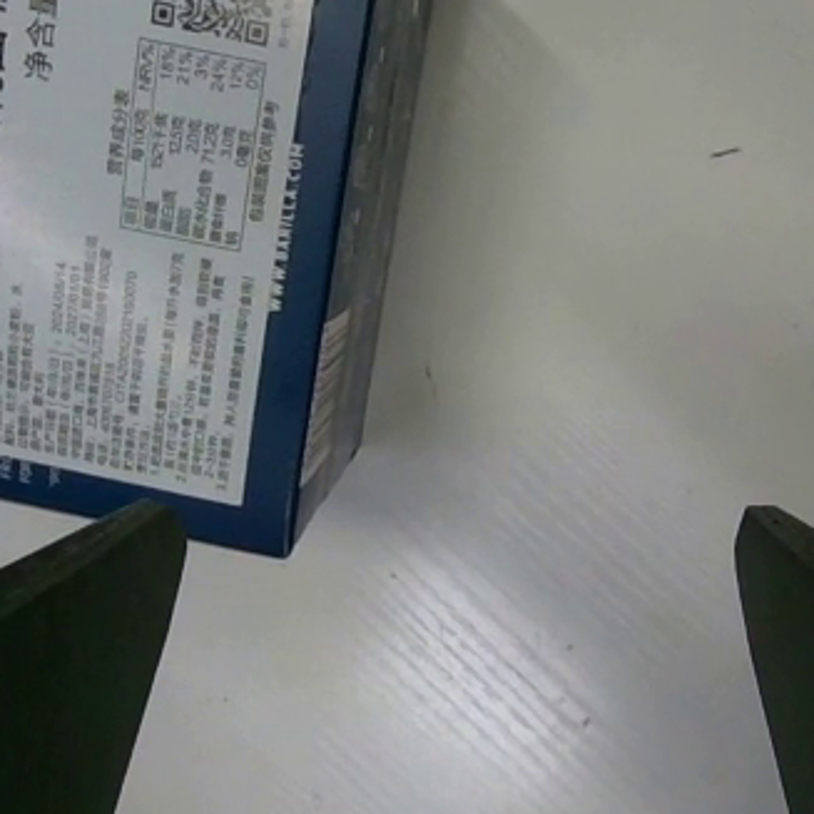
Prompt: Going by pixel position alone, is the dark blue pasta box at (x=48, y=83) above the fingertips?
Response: Yes.

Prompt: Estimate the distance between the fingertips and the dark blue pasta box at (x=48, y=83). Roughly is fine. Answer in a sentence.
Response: The separation between the fingertips and the dark blue pasta box at (x=48, y=83) measures 11 centimeters.

